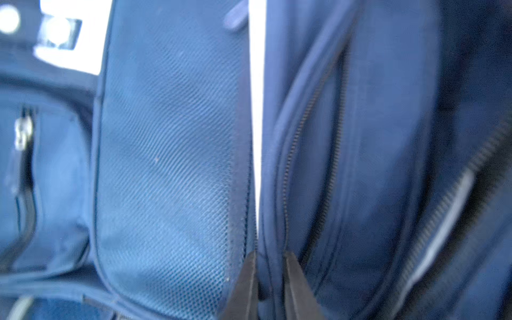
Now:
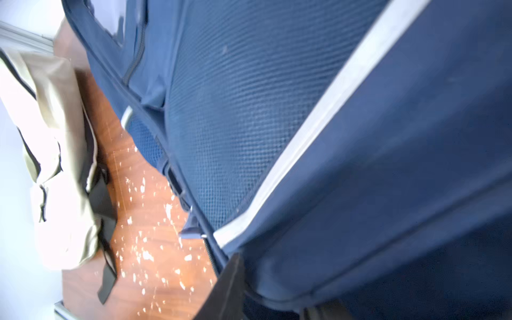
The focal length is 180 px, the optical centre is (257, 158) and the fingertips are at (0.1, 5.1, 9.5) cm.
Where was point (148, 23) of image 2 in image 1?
[34, 182]
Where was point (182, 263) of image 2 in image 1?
out of view
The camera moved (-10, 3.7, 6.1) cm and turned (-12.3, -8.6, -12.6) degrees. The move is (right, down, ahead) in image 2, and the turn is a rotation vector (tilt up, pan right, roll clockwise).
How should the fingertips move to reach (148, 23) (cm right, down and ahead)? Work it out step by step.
In image 1: (34, 182)
Lens distortion: small, but non-square pixels can throw off triangulation
Depth ≈ 15.6 cm
Right of the camera ≈ -9.6 cm
Down from the camera ≈ -11.1 cm
From the fingertips = (right, down, depth) - fingertips = (-9.6, -11.1, 15.6) - (0.1, 5.1, 9.5) = (-9.7, -16.2, 6.1) cm
Between the fingers? no
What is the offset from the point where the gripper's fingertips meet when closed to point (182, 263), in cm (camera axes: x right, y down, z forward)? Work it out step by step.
In image 1: out of view, so can't triangulate
Depth ≈ 24.0 cm
Right of the camera ≈ -10.1 cm
Down from the camera ≈ 13.0 cm
From the fingertips = (right, down, depth) - fingertips = (-10.1, 13.0, 24.0) - (0.1, 5.1, 9.5) = (-10.2, 7.9, 14.5) cm
Between the fingers? no
